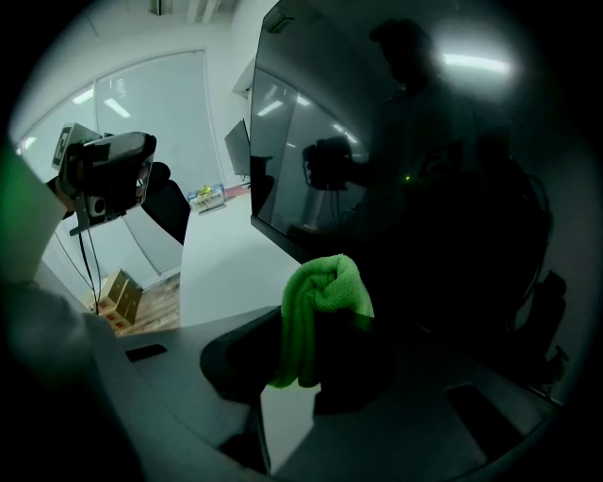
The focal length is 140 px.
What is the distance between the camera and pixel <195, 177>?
120.4 centimeters
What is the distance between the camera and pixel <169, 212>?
60.5 centimeters
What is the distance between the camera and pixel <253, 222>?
22.3 centimeters
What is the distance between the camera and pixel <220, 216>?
60.6 centimeters
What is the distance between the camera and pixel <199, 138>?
106.9 centimeters
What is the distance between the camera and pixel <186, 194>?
120.9 centimeters
